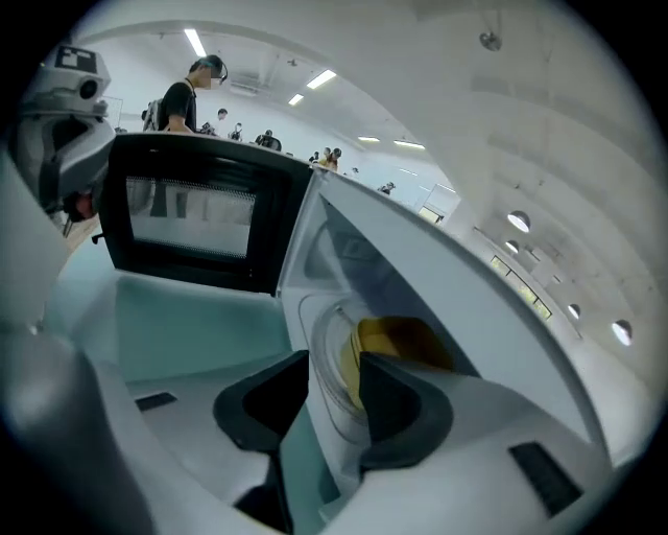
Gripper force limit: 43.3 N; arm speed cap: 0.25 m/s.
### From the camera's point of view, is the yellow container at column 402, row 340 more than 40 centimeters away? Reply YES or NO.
NO.

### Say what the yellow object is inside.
The yellow object is inside the open microwave.

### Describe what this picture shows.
A robot gripper reaches toward a yellow object inside an open microwave, in a bright white room with people in the background.

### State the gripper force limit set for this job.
43.3 N

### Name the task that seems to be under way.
Moving an item into or out of a microwave.

